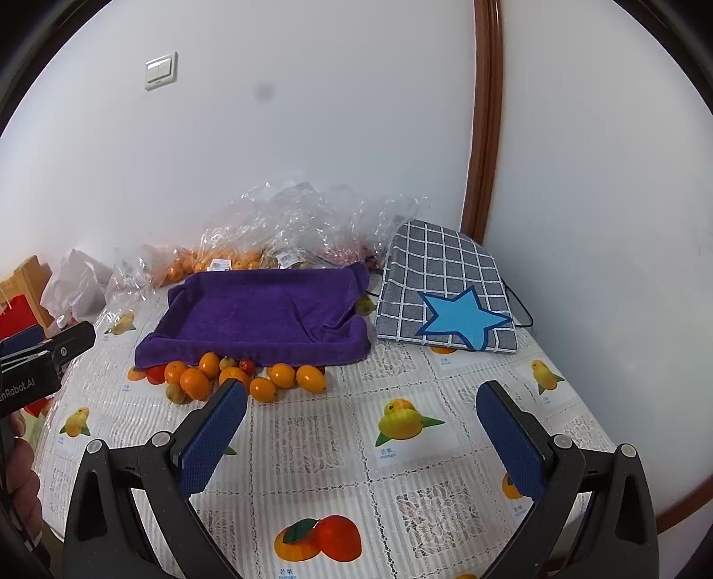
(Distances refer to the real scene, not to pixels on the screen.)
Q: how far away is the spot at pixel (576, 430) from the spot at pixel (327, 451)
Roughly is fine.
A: 34 centimeters
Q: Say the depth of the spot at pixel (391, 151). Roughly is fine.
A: 60 centimeters
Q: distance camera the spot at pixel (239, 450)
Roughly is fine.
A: 26 centimeters
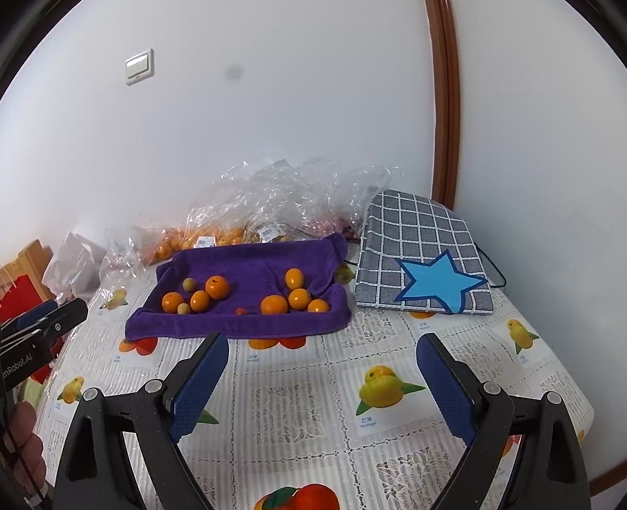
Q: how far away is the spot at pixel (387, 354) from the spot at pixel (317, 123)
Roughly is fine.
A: 54 centimeters
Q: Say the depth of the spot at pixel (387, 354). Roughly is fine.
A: 30 centimeters
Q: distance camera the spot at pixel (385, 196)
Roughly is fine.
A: 55 centimeters
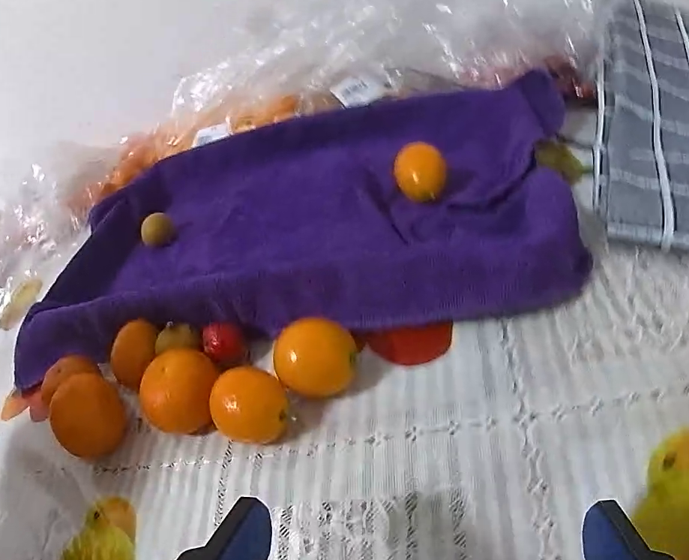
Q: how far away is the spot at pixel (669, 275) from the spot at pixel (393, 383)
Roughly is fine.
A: 14 centimeters
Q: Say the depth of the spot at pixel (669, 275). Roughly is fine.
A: 18 centimeters
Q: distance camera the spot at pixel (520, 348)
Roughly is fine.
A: 18 centimeters
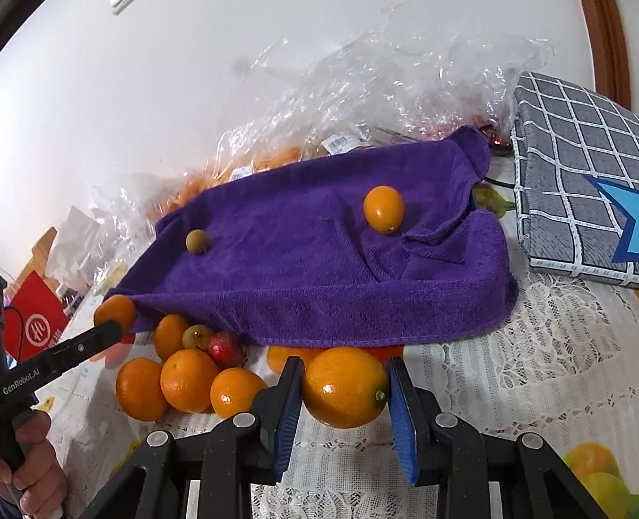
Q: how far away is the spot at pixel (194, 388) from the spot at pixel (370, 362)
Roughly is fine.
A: 10 centimeters
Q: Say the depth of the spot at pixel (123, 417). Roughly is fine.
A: 16 centimeters
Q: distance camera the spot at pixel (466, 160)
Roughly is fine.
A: 21 centimeters
